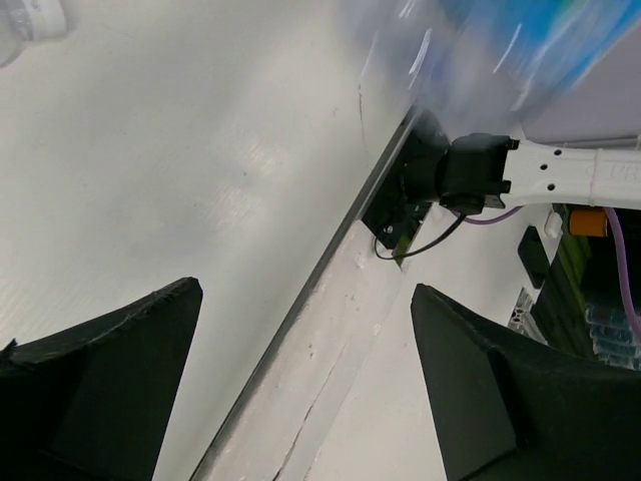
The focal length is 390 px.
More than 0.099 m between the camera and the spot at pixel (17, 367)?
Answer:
No
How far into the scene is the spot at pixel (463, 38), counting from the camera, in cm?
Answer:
58.9 cm from the camera.
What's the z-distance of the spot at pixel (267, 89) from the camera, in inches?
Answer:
15.5 in or so.
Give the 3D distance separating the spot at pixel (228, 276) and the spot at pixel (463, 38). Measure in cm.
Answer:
It's about 50.1 cm.
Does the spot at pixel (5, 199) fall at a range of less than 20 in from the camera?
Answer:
Yes
